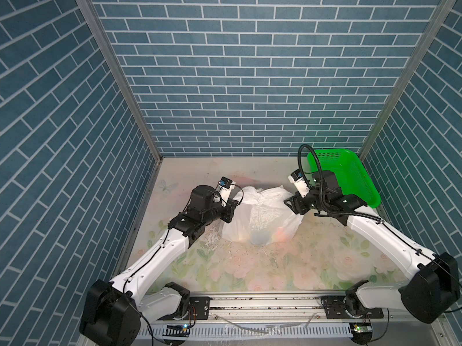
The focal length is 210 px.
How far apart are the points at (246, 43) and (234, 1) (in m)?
0.133
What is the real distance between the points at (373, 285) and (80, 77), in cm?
114.0
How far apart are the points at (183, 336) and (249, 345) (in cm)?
22.9
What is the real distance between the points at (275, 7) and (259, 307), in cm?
105.5
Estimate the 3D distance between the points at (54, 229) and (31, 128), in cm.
28.3
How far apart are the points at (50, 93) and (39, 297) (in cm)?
55.3
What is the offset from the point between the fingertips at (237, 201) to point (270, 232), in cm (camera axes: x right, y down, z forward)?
13.0, 13.4, 6.4
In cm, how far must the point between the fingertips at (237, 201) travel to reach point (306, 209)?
25.5
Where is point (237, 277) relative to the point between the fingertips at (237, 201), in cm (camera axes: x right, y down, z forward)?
0.0, 29.6, 1.7
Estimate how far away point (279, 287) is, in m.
0.801
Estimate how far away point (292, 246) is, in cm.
90.6
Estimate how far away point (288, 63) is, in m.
0.871
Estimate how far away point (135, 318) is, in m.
0.423
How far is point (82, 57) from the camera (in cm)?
71.5
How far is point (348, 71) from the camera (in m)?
0.903
